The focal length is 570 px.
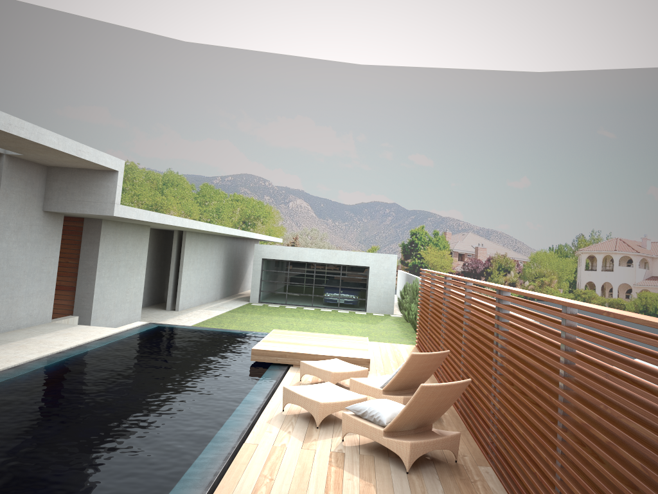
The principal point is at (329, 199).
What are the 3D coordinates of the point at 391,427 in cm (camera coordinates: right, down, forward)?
(59, 218, 542)

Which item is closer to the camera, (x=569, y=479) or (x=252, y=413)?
(x=569, y=479)

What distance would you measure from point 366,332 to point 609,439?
53.7 ft

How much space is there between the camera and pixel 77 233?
14578 millimetres

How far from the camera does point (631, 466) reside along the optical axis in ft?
9.63

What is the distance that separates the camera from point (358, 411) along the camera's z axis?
19.2ft

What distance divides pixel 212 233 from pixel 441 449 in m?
18.6

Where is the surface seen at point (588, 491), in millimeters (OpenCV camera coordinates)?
(1504, 1691, 3286)

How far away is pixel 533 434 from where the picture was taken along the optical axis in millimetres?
4326

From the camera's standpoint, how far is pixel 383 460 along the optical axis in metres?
5.46

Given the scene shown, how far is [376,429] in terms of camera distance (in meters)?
5.54

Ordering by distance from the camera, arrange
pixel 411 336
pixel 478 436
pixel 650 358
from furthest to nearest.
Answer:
pixel 411 336 → pixel 478 436 → pixel 650 358

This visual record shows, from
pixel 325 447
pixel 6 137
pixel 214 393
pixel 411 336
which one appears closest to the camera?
pixel 325 447

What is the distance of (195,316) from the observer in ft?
64.9

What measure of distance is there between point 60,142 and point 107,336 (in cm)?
399

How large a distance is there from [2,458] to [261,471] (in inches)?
87.1

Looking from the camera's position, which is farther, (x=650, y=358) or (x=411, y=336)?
(x=411, y=336)

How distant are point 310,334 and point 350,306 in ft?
50.3

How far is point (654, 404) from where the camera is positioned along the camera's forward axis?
2857 millimetres

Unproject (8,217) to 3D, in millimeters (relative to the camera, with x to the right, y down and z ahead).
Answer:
(-5930, 340, 10490)

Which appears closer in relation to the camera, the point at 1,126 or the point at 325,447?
the point at 325,447

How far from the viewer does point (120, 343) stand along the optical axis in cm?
1044

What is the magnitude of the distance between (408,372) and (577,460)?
362 cm
